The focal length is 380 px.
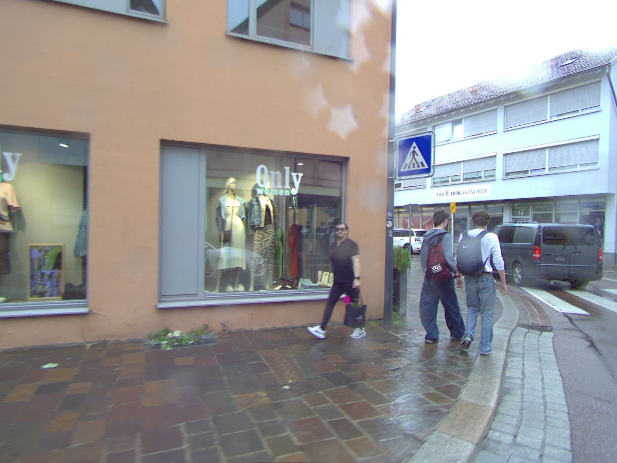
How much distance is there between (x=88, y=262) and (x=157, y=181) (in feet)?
4.48

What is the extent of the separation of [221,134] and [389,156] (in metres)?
2.70

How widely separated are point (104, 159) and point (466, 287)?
4972mm

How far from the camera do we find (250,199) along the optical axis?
640 centimetres

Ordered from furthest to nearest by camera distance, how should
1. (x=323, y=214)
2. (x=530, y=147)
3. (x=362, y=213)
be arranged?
1. (x=530, y=147)
2. (x=323, y=214)
3. (x=362, y=213)

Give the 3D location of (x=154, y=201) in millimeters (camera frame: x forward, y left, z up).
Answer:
(5127, 2127, 401)

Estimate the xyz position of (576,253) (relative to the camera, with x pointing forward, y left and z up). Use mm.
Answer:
(10735, -7263, -567)

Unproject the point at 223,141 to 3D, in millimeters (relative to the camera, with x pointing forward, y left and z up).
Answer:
(5528, 1249, 1269)

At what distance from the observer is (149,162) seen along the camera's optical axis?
199 inches

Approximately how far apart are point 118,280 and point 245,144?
259 centimetres

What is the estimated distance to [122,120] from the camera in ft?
16.1

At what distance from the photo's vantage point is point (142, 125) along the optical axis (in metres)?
5.03

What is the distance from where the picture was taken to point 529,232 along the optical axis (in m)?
11.2

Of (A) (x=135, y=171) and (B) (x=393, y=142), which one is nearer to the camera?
(A) (x=135, y=171)

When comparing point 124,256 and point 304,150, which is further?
point 304,150

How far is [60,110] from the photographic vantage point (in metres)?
4.62

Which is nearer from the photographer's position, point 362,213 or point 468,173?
point 362,213

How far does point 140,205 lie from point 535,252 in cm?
1056

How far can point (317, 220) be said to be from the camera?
738cm

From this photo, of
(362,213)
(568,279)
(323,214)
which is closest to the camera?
(362,213)

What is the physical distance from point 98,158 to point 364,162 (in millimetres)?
4026

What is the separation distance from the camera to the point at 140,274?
5044 millimetres

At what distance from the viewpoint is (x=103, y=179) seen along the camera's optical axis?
15.9 ft
